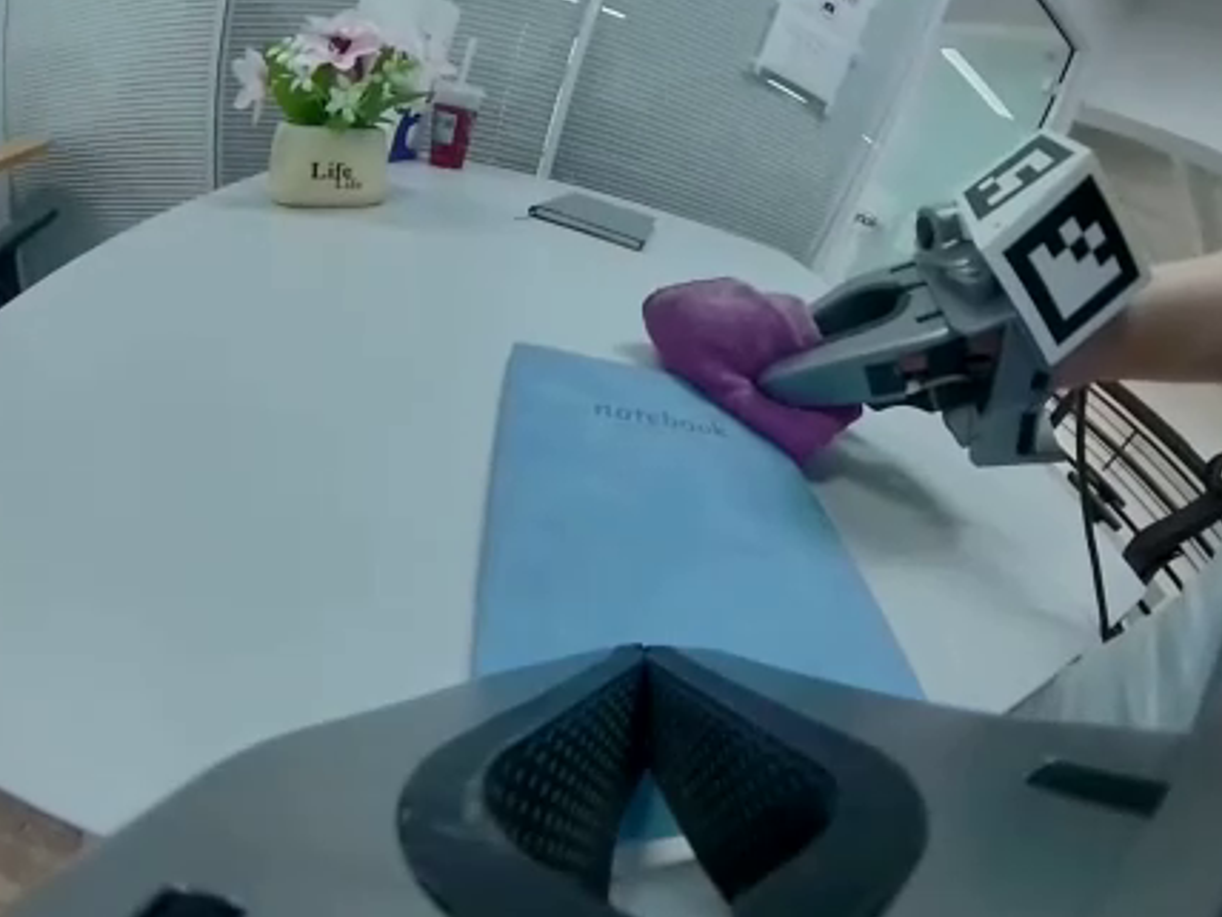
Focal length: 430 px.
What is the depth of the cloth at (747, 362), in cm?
24.9
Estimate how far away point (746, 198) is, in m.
1.444
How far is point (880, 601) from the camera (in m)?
0.171
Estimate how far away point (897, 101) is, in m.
1.273
